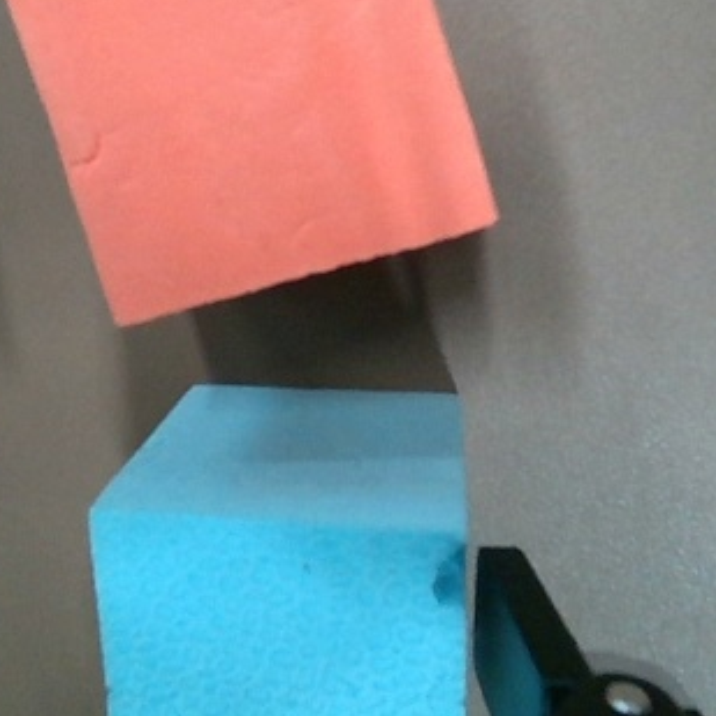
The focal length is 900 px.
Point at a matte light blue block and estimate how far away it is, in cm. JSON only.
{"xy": [279, 538], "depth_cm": 13.5}
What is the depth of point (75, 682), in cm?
21.9
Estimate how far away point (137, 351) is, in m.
0.200
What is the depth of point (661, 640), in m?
0.189
